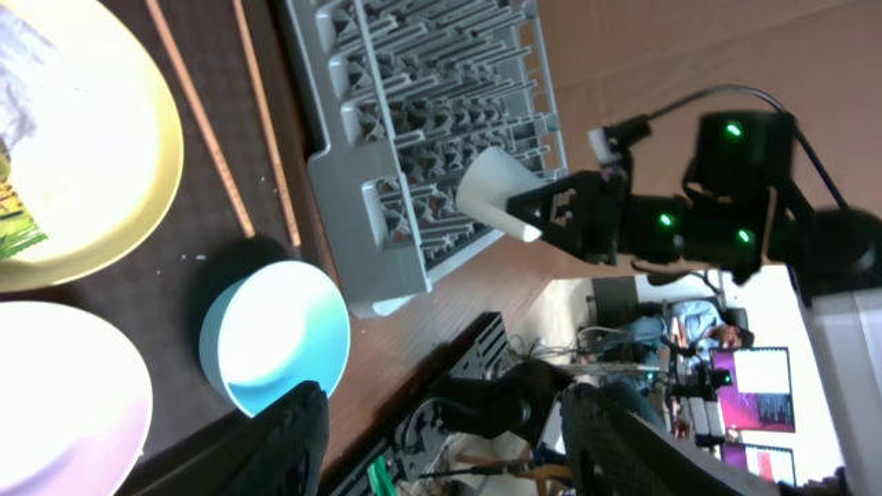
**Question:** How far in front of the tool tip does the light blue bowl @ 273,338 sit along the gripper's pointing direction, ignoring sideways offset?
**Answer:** Roughly 230 millimetres.

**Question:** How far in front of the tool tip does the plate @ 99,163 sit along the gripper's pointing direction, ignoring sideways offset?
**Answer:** Roughly 202 millimetres.

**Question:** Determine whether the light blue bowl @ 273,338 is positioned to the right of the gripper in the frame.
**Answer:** No.

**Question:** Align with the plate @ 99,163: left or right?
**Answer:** Left, that's it.

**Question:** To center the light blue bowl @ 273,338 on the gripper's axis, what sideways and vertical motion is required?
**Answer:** Shift 142 millimetres to the left and 158 millimetres down.

